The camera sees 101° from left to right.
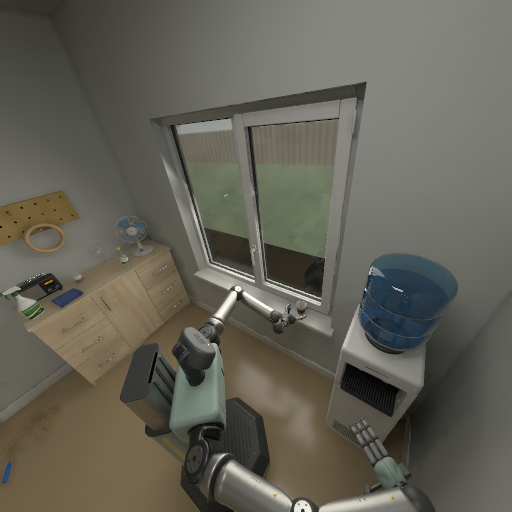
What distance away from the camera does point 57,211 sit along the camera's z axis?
1684 millimetres

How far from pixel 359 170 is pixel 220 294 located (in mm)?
1682

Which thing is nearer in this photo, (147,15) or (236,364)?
(147,15)

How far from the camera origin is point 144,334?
217.9cm

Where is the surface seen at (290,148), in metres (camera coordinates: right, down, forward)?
(0.451, -1.404, 2.718)

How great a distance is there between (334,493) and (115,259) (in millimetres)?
2464

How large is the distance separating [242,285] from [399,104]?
155.3 cm

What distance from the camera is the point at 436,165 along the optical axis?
710 mm

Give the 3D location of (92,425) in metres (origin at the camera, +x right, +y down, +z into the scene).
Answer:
(-1.303, 1.351, 1.658)

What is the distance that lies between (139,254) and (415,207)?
218.5 centimetres

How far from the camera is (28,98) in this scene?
1.441 m

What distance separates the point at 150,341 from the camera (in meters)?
2.252

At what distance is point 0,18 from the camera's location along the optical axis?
1.277 m

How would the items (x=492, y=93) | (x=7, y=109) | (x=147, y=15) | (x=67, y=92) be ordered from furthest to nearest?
(x=67, y=92), (x=7, y=109), (x=147, y=15), (x=492, y=93)

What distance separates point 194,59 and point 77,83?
4.292ft

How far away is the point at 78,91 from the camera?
1.632m

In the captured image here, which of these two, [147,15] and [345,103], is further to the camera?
[147,15]

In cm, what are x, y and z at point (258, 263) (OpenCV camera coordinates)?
(2.0, 5.9, 162.7)

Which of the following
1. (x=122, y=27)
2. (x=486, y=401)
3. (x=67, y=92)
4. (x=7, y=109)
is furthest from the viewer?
(x=67, y=92)

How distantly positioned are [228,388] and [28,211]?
208.2cm

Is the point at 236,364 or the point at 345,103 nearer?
the point at 345,103

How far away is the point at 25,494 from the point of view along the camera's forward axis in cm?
137.3

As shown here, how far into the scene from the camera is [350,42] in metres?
0.676
